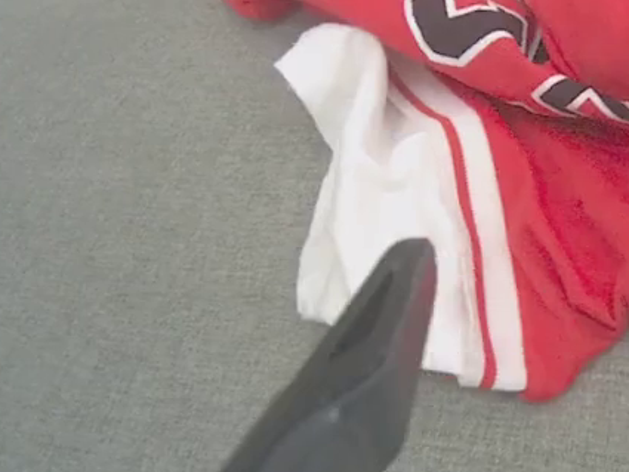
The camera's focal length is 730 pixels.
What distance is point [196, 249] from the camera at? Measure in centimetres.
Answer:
27.6 centimetres.
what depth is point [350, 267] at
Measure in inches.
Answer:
8.4 inches.
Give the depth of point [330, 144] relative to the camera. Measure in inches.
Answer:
10.1 inches.
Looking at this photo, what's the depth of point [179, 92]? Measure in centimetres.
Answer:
33.6 centimetres.
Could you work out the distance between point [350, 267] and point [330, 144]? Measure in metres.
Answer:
0.058 metres.
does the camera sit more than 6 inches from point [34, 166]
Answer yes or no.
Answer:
Yes.
